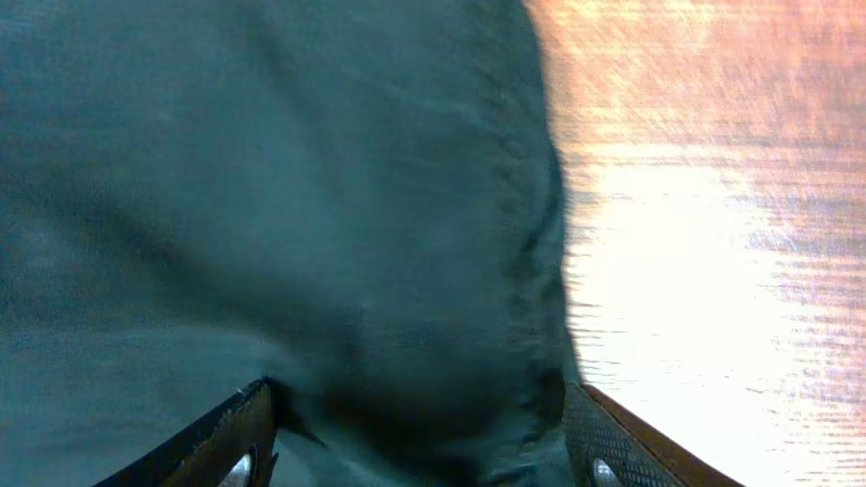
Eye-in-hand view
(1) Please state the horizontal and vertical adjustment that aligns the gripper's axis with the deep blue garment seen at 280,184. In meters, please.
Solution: Left 0.038 meters, then up 0.038 meters
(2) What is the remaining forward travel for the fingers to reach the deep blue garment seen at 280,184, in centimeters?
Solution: 3.7 centimeters
